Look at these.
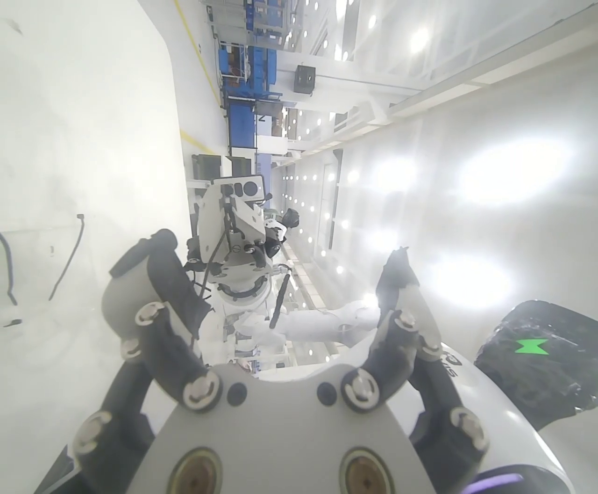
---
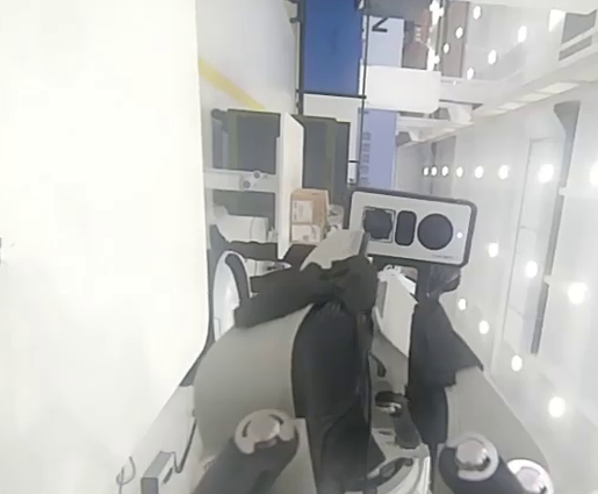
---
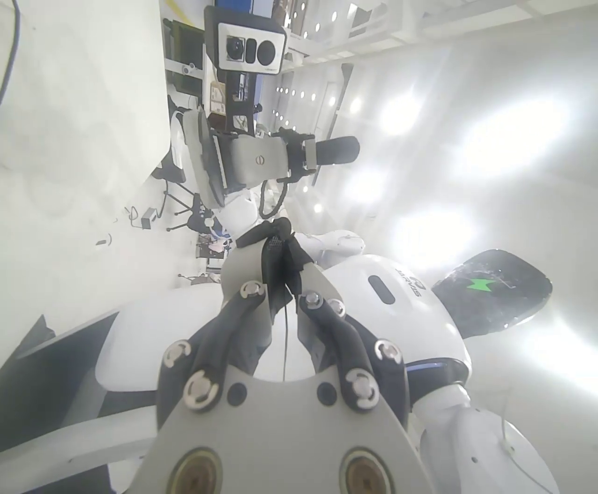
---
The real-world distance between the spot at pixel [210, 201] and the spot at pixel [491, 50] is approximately 3.87 m.
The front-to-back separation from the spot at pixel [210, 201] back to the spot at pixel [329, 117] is 5.43 m.
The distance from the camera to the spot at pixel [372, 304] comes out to 0.38 m.
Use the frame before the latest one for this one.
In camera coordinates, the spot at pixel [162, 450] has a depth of 2.54 m.
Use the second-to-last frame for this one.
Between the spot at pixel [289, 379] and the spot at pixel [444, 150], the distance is 7.06 m.
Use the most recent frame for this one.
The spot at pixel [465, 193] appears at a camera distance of 2.42 m.
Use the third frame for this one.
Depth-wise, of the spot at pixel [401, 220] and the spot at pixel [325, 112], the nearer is the spot at pixel [401, 220].
